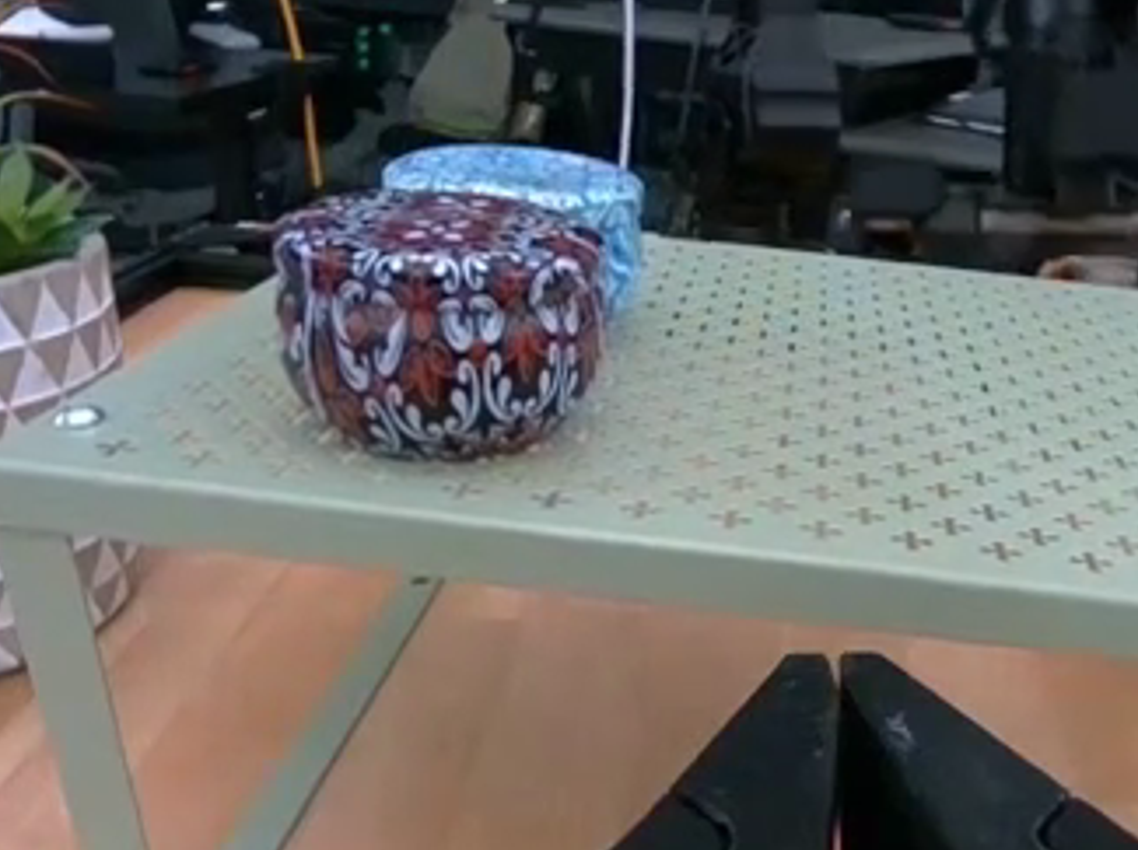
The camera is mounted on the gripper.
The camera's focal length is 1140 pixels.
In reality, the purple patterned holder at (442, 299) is 54 millimeters wide.
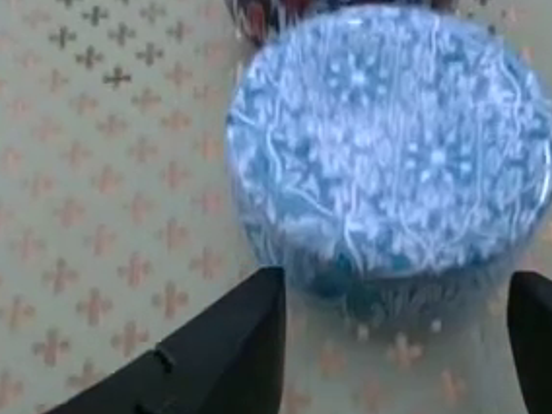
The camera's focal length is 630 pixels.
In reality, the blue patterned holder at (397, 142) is 59 millimeters wide.
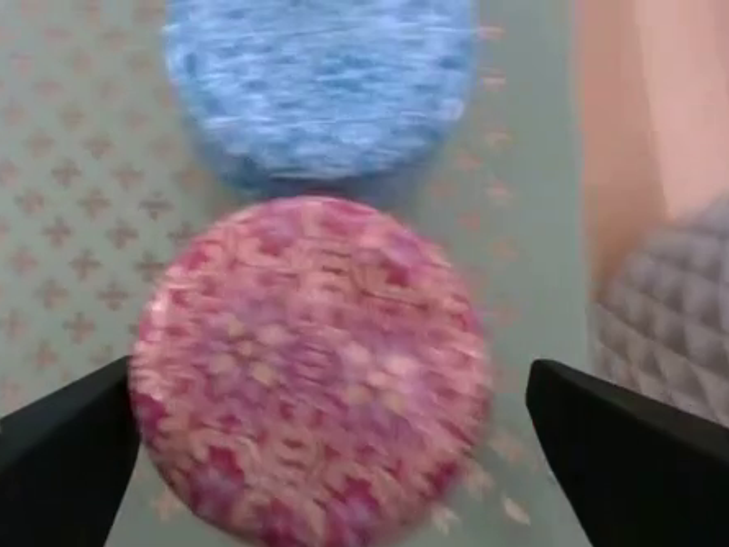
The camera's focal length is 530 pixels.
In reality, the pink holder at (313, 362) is 60 millimeters wide.
